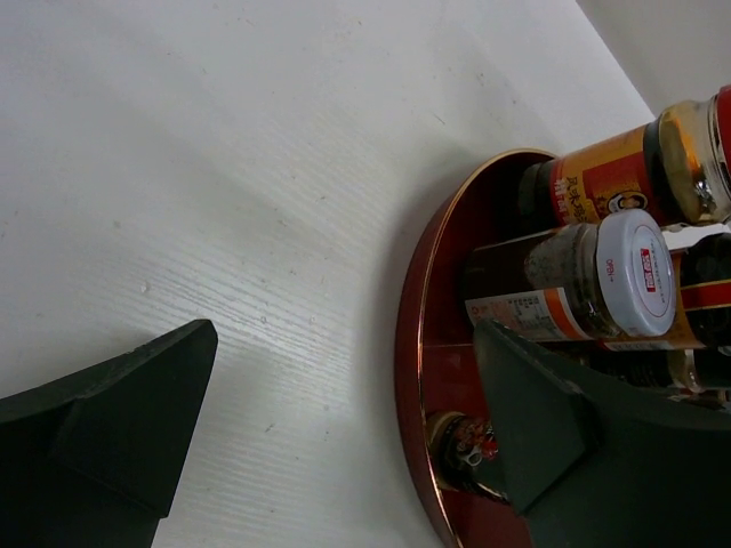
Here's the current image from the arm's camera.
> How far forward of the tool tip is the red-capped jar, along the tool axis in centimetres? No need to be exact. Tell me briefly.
10 cm from the fingertips.
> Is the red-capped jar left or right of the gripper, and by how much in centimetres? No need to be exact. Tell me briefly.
Looks like 16 cm to the right.
